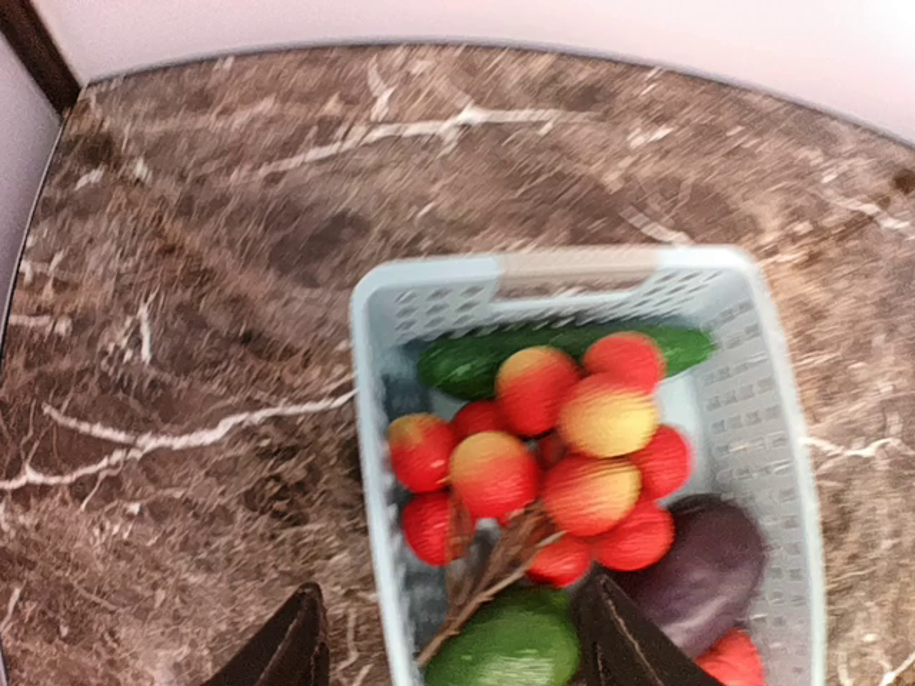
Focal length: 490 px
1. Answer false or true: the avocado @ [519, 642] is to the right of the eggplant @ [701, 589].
False
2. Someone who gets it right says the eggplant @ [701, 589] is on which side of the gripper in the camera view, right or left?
Right
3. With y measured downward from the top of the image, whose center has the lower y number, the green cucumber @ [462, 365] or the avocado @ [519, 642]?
The green cucumber
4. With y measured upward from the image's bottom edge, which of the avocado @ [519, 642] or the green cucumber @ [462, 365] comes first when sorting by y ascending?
The avocado
